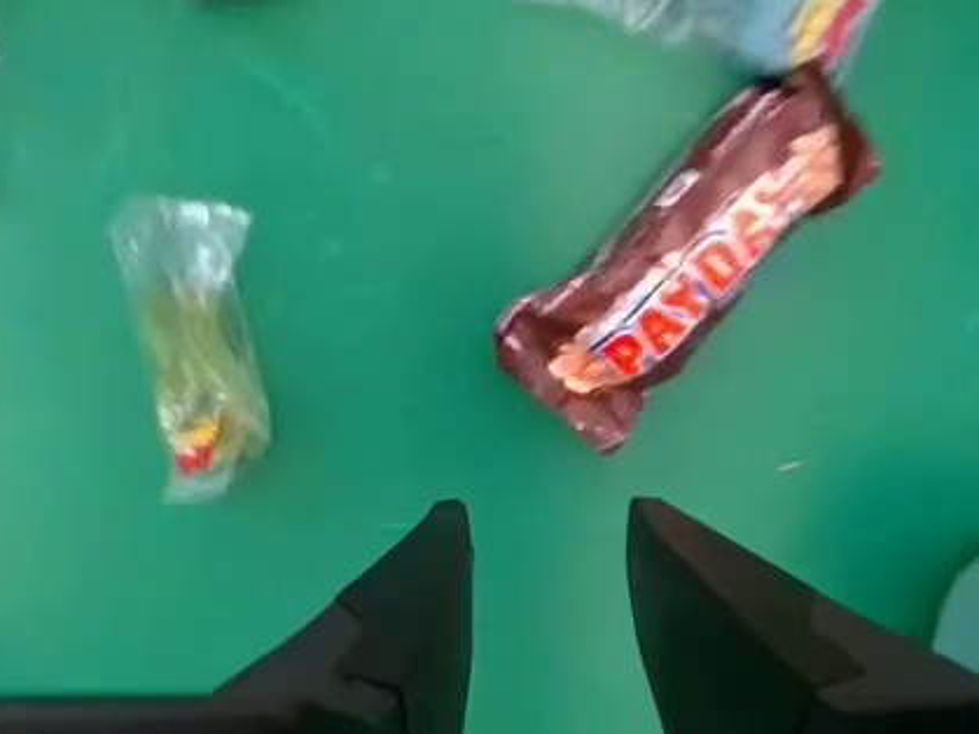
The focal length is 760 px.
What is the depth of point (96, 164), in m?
0.19
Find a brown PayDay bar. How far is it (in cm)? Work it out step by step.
Position in the image: (596, 337)
Opposite edges: (542, 400), (833, 92)
Size in the image = sqrt((833 - 542)^2 + (400 - 92)^2) = 424 px
Actual size ≈ 9.2 cm
Depth = focal length * actual size / size in the image = 760 * 9.2 / 424 = 16.5 cm
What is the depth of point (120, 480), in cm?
20.0
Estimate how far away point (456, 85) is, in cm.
18.4
